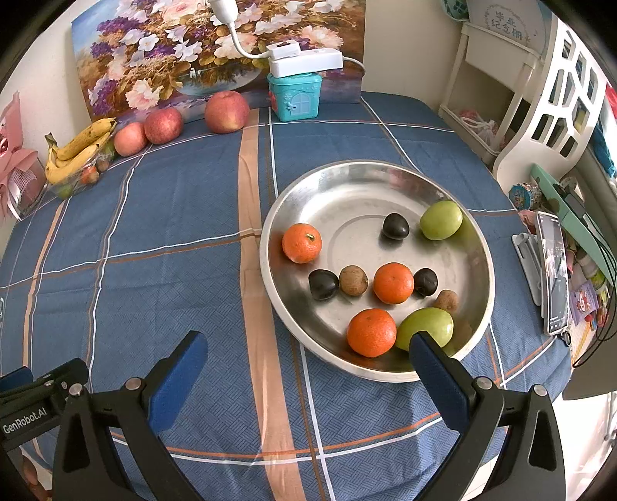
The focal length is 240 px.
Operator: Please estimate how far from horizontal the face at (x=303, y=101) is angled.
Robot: 86°
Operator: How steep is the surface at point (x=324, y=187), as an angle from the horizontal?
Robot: 52°
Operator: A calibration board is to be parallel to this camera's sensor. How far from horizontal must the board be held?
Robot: 31°
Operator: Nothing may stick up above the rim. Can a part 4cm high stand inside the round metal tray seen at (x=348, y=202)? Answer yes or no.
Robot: no
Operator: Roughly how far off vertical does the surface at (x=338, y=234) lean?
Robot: 88°
